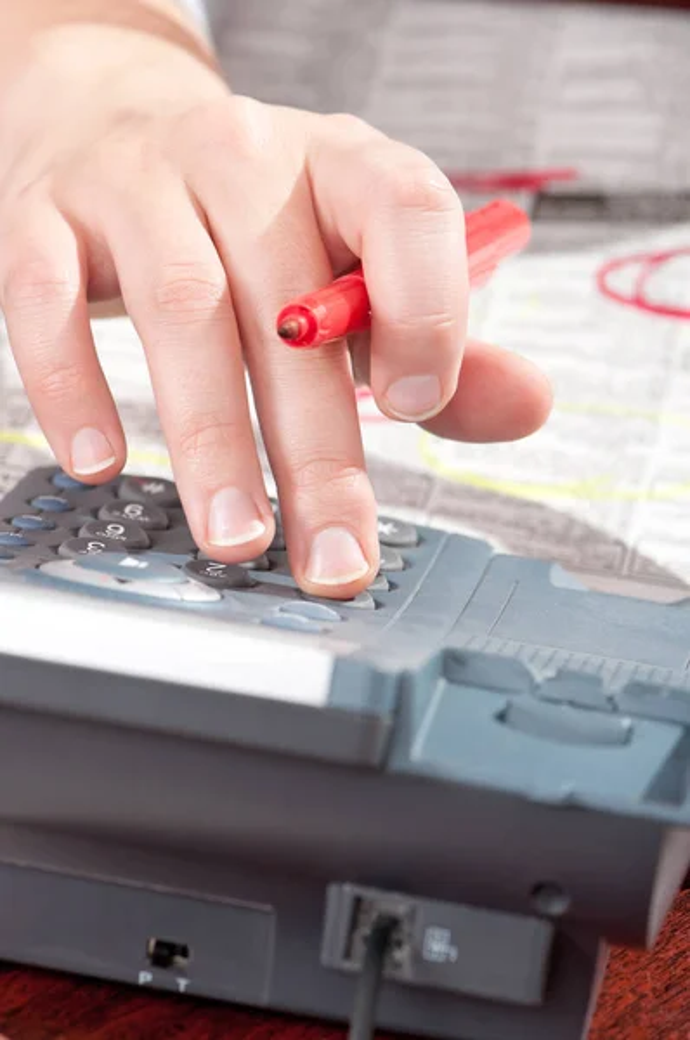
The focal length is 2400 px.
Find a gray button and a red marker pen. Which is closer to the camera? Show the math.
Gray button: pixel (127, 586), depth ~ 40.9 cm
Red marker pen: pixel (354, 295), depth ~ 45.2 cm
Compare the depths: 40.9 < 45.2
Closer to the camera: gray button
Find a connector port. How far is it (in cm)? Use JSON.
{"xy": [364, 928], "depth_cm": 39.5}
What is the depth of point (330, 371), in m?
0.461
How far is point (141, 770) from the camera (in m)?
0.390
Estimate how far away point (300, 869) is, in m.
0.392
